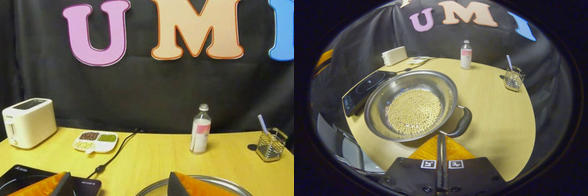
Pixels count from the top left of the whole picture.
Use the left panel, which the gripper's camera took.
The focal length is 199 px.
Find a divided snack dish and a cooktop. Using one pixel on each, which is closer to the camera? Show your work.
Divided snack dish: pixel (95, 141), depth ≈ 70.9 cm
Cooktop: pixel (89, 190), depth ≈ 40.1 cm
Compare the depths: 40.1 < 70.9
Answer: cooktop
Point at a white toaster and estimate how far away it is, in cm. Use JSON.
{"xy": [29, 122], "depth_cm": 65.7}
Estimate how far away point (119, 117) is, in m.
0.870
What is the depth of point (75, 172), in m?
0.539
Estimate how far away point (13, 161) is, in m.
0.568
